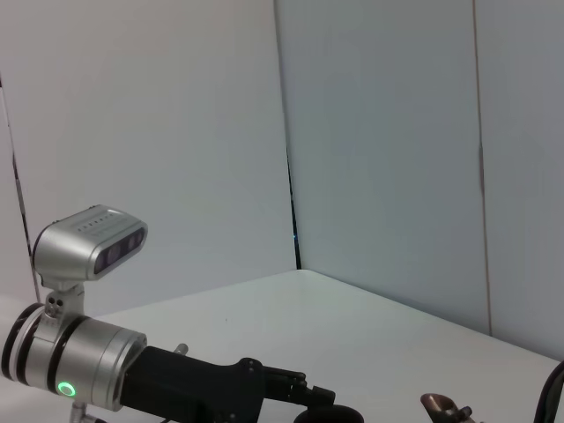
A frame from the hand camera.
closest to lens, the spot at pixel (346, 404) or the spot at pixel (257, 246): spot at pixel (346, 404)
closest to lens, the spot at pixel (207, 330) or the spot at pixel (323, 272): spot at pixel (207, 330)
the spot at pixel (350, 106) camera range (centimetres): 74.4
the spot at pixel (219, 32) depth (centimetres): 82.4
